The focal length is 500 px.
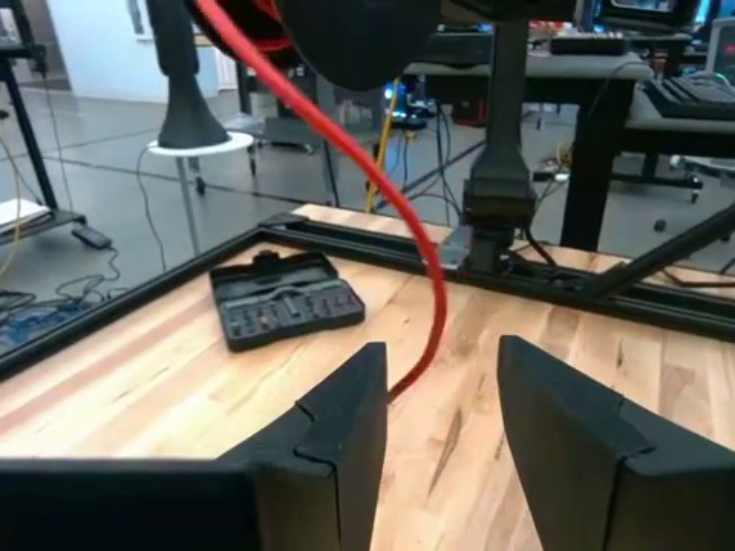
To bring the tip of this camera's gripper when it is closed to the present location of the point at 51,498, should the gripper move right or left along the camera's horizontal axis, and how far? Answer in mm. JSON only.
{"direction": "left", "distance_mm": 38}

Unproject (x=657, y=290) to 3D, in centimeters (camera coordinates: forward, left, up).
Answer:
(60.9, -37.0, -1.9)

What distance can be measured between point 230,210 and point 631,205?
2639mm

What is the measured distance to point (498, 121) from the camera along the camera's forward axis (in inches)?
22.66

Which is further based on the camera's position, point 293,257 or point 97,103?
point 97,103

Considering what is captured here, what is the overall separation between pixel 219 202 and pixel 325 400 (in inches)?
140.03

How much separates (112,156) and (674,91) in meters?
4.264

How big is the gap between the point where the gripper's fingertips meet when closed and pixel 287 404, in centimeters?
39.5

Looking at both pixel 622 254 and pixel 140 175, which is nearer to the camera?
pixel 622 254

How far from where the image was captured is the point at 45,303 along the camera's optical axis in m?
2.257

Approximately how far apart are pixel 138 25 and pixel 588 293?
5743 millimetres

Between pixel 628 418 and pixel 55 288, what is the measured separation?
108.83 inches

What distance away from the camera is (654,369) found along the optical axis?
0.501m

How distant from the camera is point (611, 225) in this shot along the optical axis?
287.6cm

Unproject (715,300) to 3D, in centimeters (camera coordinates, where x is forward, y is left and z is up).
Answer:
(58.3, -43.0, -3.1)

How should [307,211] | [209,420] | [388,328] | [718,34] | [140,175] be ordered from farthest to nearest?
1. [140,175]
2. [718,34]
3. [307,211]
4. [388,328]
5. [209,420]

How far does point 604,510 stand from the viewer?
0.062 m

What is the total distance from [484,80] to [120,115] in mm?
5280

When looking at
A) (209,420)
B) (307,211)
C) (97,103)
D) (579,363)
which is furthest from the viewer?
(97,103)

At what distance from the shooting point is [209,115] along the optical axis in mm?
2053

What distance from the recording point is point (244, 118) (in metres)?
3.716

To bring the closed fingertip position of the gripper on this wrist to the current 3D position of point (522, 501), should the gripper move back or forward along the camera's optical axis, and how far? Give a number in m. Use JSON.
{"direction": "forward", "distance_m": 0.259}

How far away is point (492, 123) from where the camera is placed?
1.898 feet

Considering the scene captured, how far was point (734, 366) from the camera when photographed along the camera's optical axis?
0.501m

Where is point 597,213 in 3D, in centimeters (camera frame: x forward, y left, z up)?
(98.8, -47.1, 12.7)

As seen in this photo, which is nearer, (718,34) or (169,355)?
(169,355)

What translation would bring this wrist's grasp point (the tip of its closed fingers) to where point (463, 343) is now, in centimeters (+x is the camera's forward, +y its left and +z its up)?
(44.9, -9.2, -5.7)
